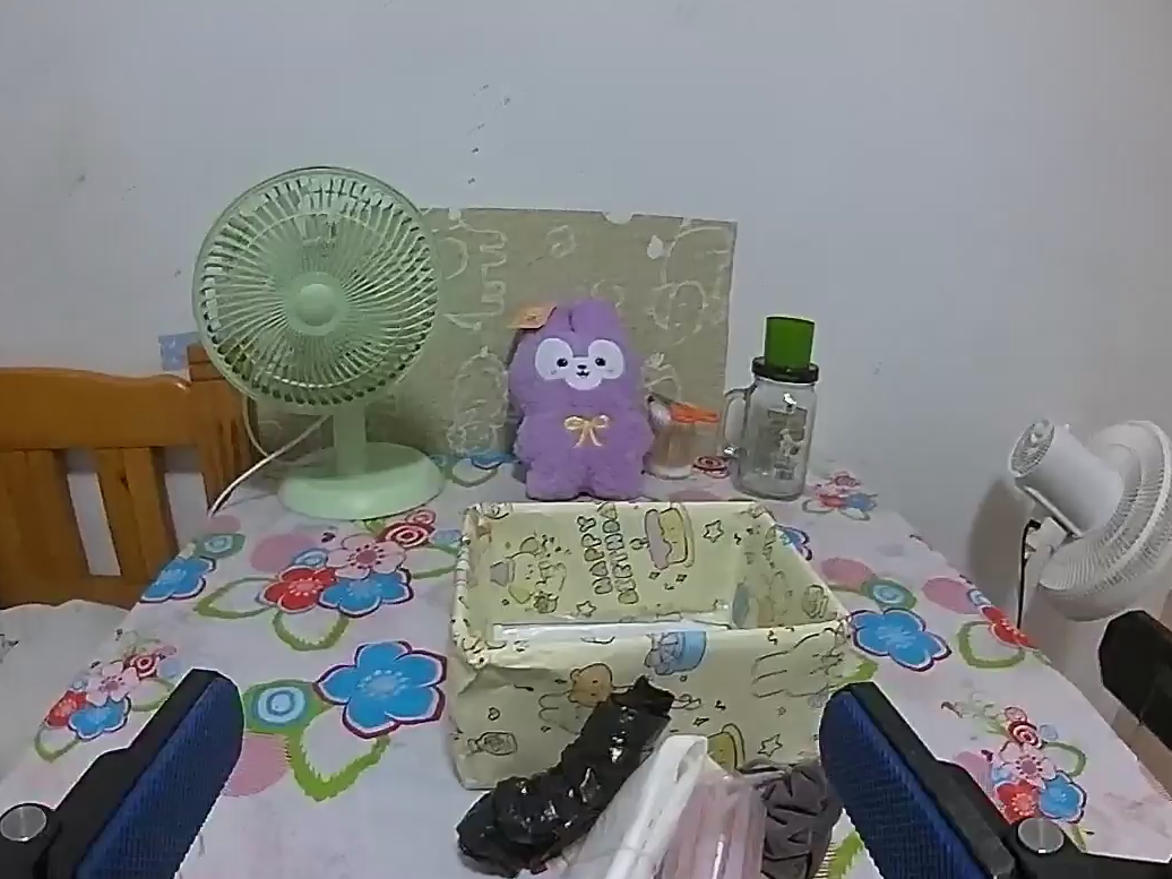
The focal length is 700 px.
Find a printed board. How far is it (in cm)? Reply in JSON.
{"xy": [635, 276], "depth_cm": 76.1}
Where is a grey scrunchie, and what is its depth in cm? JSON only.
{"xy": [799, 819], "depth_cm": 26.2}
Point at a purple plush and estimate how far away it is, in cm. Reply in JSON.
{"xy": [584, 401], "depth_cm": 68.7}
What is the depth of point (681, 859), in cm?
23.8
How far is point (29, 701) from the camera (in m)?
0.474
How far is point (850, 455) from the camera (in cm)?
84.8
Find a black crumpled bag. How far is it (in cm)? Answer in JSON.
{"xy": [578, 780], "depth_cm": 27.6}
